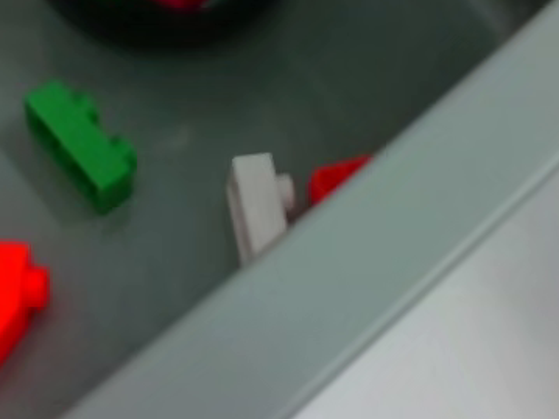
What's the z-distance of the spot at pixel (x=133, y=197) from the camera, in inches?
The camera is 8.8 in from the spot at pixel (x=133, y=197).

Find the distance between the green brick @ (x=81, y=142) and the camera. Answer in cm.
Depth: 21.0 cm.

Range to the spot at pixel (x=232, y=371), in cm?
The depth is 7.0 cm.

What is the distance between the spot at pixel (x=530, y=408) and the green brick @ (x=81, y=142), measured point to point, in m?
Approximately 0.124 m.

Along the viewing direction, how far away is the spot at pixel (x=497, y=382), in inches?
The camera is 9.3 in from the spot at pixel (x=497, y=382).

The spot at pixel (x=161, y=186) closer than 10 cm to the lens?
No.

